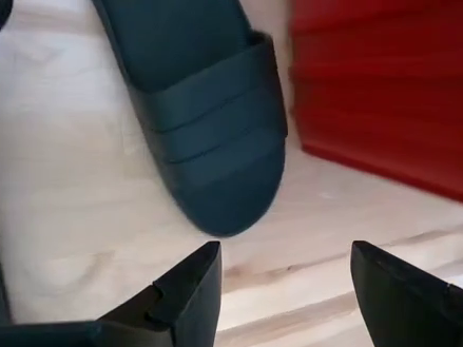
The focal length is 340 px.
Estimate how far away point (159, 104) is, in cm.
17.9
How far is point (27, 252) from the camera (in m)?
0.22
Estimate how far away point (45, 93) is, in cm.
20.5
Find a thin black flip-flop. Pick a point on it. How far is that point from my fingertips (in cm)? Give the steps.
Where the fingertips would meet: at (288, 253), depth ≈ 11.0 cm
Thin black flip-flop: at (227, 74), depth ≈ 18.4 cm
Forward = object depth - fingertip depth = 18.4 - 11.0 = 7.4 cm
Right of the fingertips ≈ -2.6 cm
Down from the fingertips ≈ -8.3 cm
Distance = √(forward² + right² + down²) = √(7.4² + (-2.6)² + (-8.3)²) = 11.4 cm
